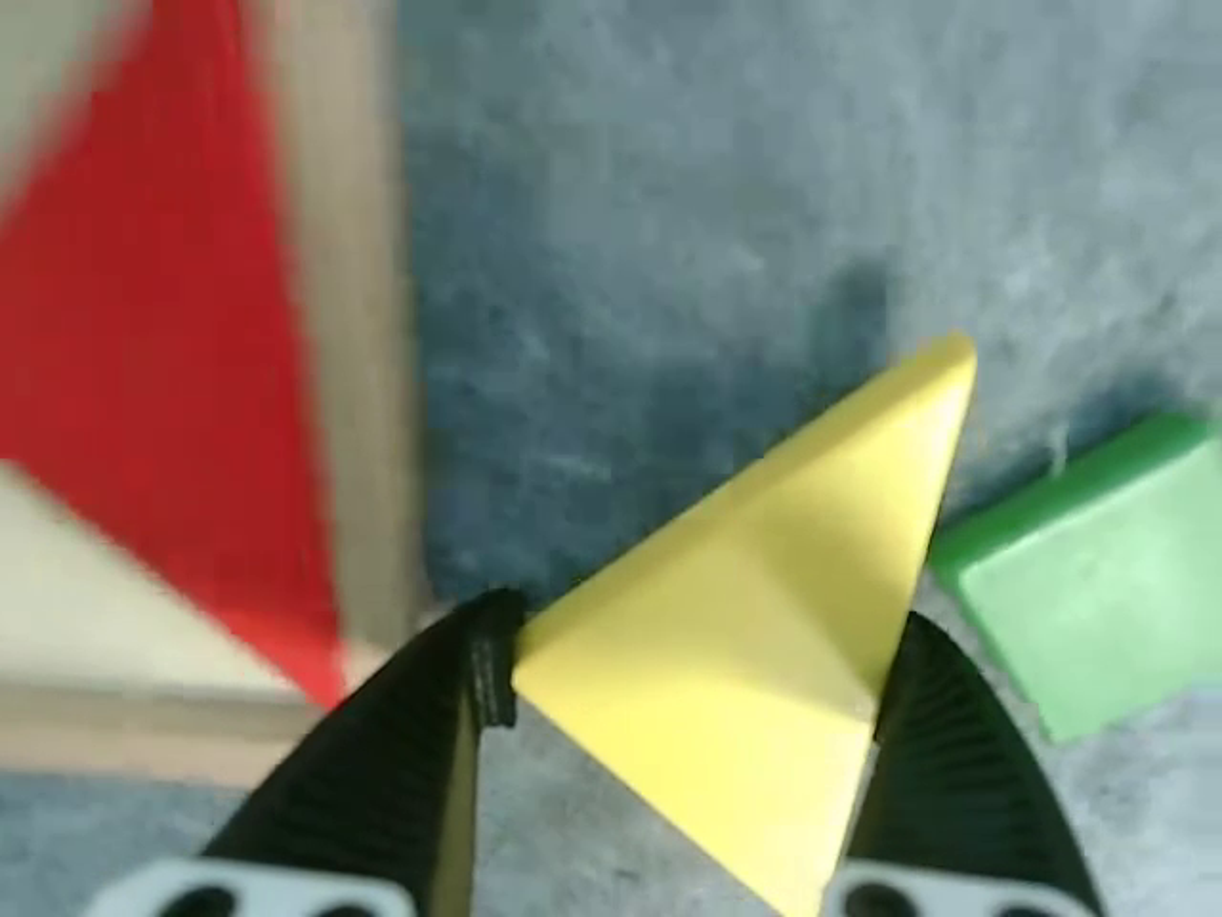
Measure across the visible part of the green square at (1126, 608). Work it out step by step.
True size: about 3.3 cm
Endpoints: (1054, 466), (1171, 695)
Size in pixels = sqrt((1171 - 1054)^2 + (695 - 466)^2) = 257 px
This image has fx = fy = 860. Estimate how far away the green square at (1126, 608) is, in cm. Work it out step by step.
Distance from the camera = focal length * true size / size in pixels = 860 * 3.3 / 257 = 11.0 cm
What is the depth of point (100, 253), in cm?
9.7
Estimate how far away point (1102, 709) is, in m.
0.112
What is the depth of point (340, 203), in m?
0.093
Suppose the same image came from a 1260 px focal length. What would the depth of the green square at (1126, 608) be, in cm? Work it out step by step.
Distance from the camera = focal length * true size / size in pixels = 1260 * 3.3 / 257 = 16.2 cm
